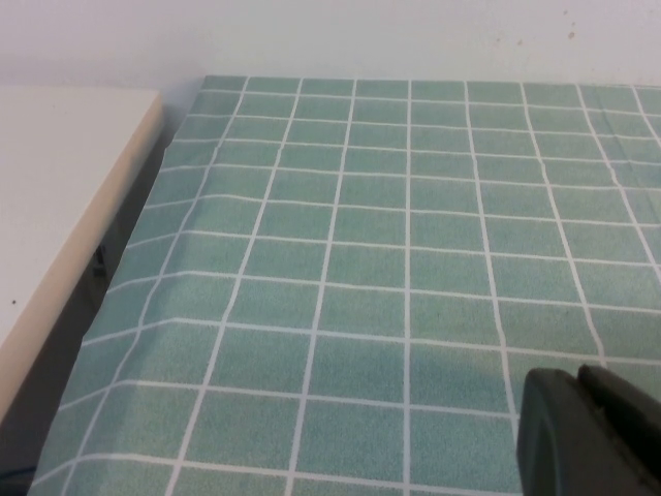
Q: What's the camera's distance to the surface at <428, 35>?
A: 55.1 centimetres.
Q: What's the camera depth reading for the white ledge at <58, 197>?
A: 42.0 centimetres.
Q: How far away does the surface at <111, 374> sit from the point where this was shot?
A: 30.9 centimetres.
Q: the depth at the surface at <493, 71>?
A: 56.9 centimetres.
